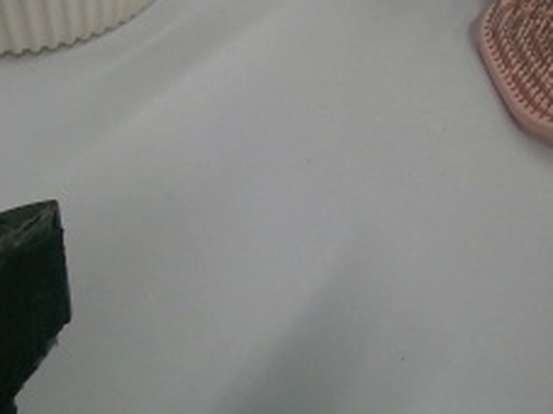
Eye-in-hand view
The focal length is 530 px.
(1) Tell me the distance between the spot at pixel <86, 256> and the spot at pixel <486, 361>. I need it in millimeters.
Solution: 139
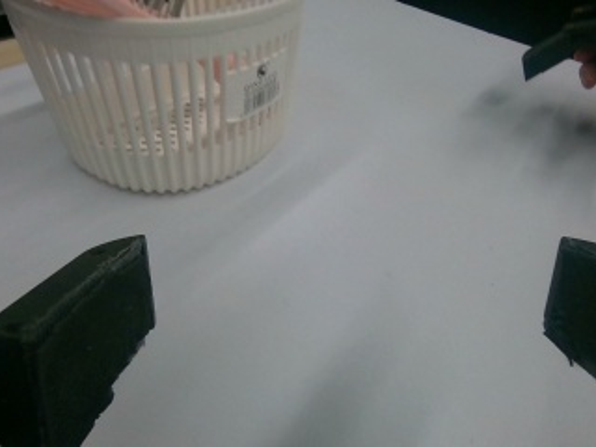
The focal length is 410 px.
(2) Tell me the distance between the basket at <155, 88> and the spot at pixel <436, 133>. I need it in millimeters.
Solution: 232
